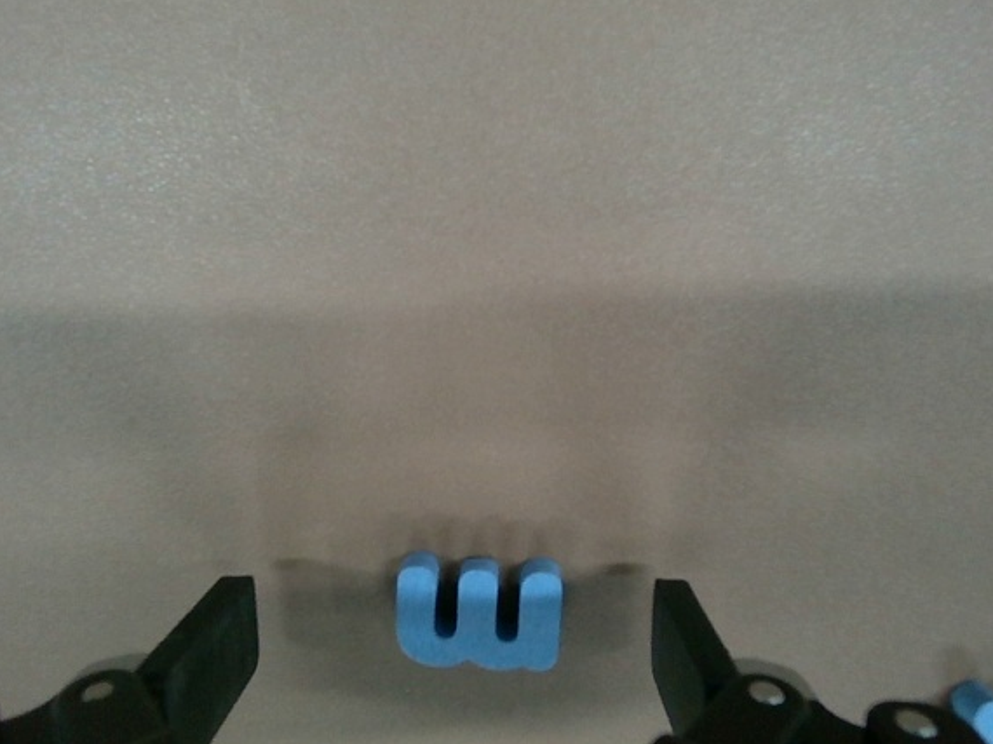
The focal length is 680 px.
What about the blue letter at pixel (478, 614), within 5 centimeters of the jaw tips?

Yes.

